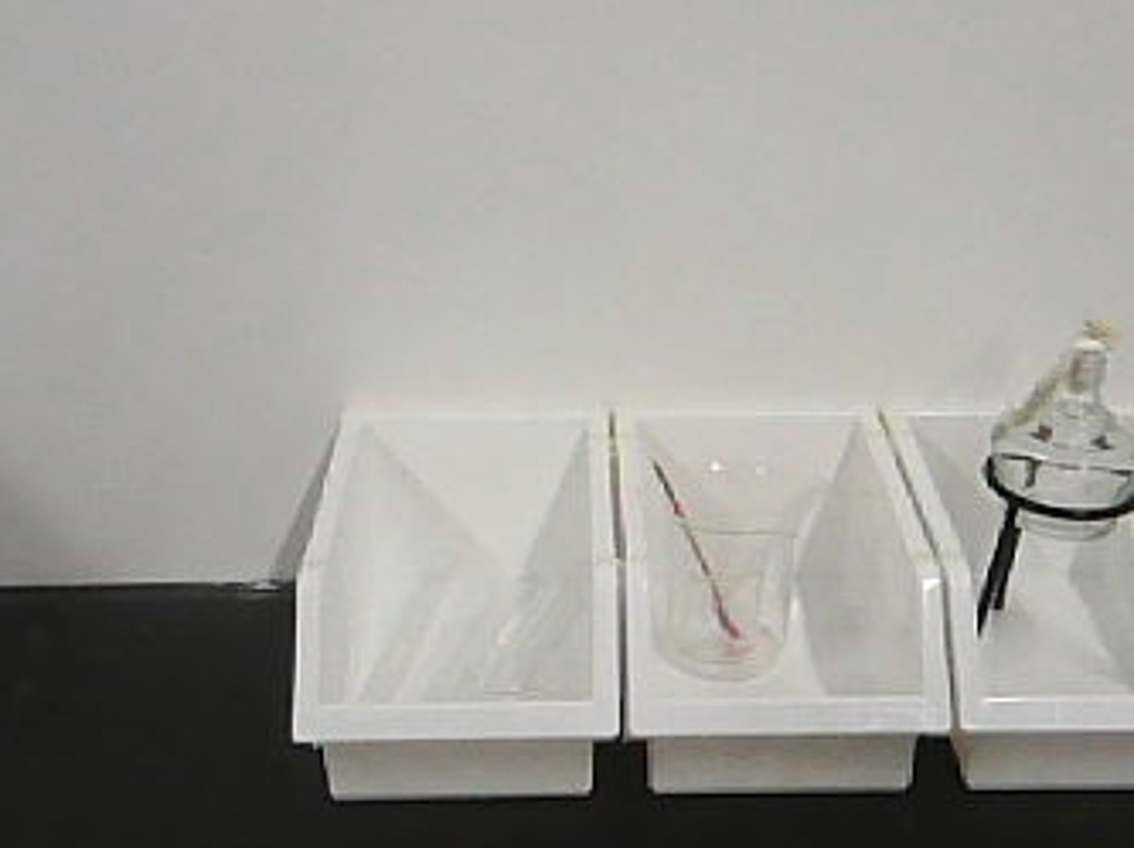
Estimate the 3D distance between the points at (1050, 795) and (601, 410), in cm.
32.8
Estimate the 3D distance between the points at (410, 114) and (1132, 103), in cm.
39.3
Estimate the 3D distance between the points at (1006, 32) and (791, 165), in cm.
13.3
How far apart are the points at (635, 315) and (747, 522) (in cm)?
14.2
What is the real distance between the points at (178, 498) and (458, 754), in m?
0.285
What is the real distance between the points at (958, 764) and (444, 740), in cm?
25.7
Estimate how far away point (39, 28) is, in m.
0.884
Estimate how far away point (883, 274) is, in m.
0.941
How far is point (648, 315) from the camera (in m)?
0.954
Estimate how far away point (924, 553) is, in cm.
83.3
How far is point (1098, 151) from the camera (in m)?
0.921
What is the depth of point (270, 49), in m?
0.886
